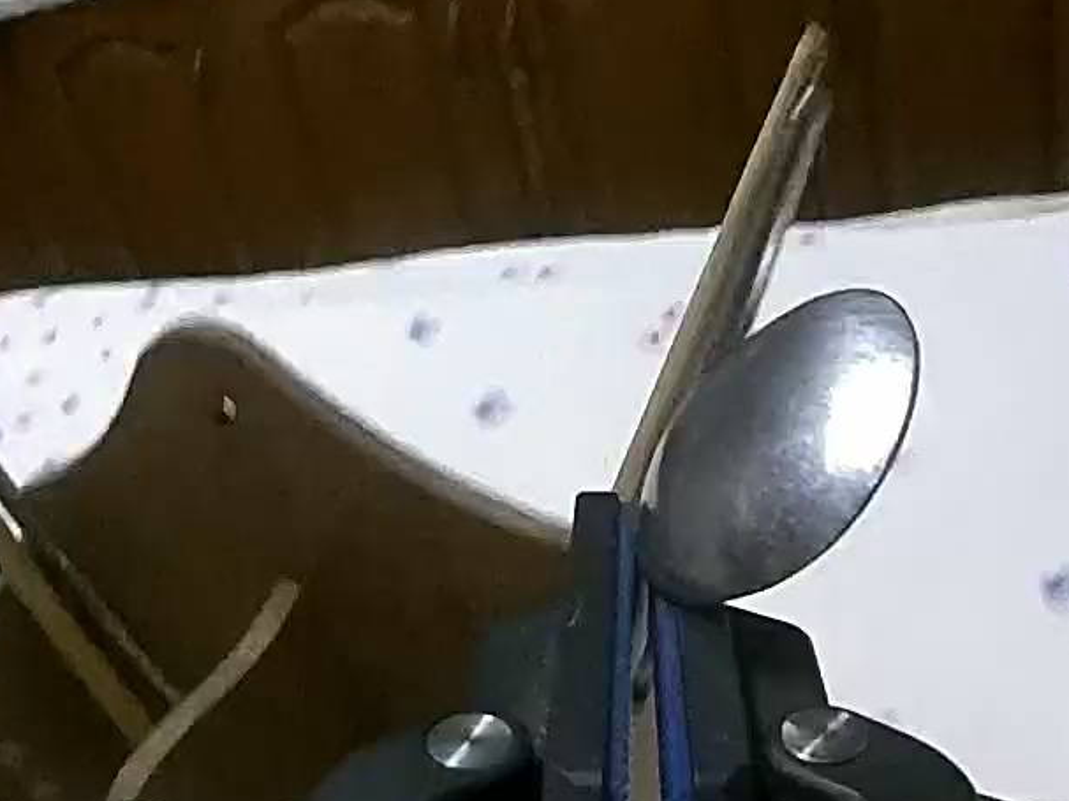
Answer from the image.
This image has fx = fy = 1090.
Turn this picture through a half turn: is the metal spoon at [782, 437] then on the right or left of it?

Left.

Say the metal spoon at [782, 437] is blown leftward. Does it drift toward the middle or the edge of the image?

The middle.

